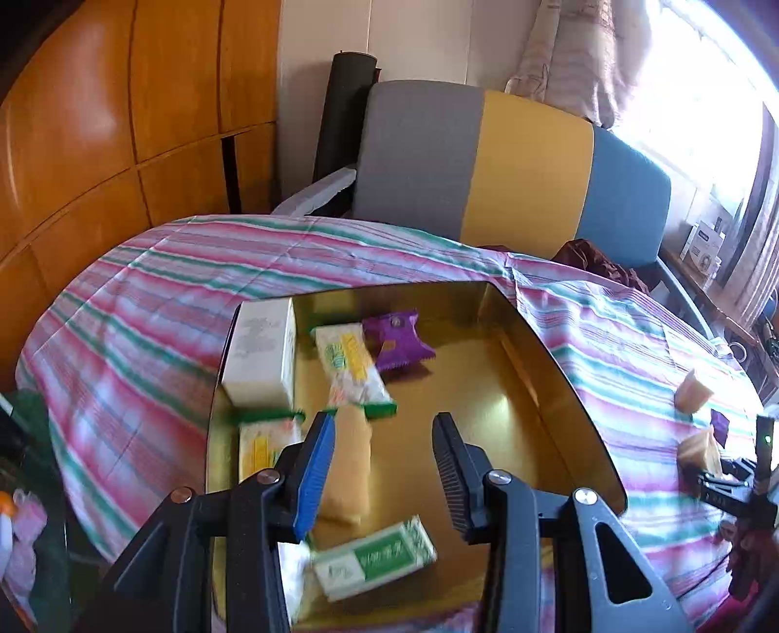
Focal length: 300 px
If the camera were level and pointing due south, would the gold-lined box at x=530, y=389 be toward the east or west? west
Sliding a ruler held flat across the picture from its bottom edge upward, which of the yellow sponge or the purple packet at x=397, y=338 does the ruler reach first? the yellow sponge
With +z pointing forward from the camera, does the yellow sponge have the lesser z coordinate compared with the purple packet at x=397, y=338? yes
